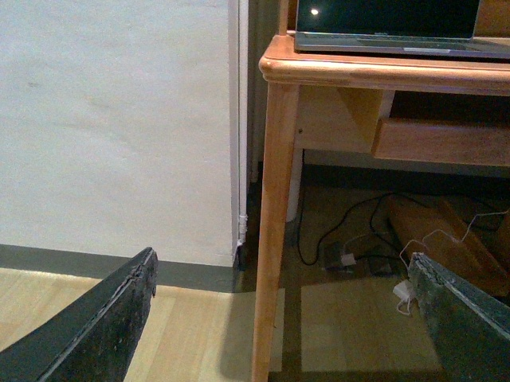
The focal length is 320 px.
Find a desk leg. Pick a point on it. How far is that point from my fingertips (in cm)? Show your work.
Where the fingertips would meet: pixel (282, 262), depth ≈ 10.2 cm
Desk leg: pixel (282, 95), depth ≈ 37.6 cm
Forward = object depth - fingertip depth = 37.6 - 10.2 = 27.4 cm
Right of the fingertips ≈ 2.4 cm
Down from the fingertips ≈ -14.0 cm
Distance = √(forward² + right² + down²) = √(27.4² + 2.4² + (-14.0)²) = 30.9 cm
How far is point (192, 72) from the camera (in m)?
0.66
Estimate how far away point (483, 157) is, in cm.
36.3
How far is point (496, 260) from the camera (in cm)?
113.6
